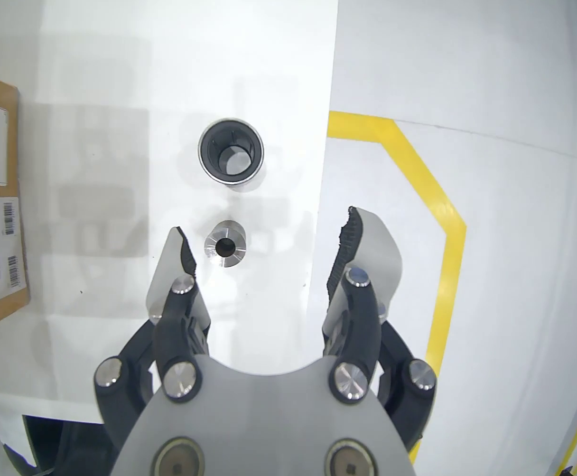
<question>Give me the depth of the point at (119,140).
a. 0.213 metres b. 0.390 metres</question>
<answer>a.</answer>
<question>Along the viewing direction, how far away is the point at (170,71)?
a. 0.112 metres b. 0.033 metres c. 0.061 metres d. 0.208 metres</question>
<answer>d.</answer>
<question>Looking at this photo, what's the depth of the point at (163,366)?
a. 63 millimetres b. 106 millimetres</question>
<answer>a.</answer>
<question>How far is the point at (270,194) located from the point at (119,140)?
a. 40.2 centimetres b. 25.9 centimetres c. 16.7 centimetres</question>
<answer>c.</answer>
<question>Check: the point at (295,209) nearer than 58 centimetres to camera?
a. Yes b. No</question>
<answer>a.</answer>
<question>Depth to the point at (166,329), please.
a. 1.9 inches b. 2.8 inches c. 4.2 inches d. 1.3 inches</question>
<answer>b.</answer>
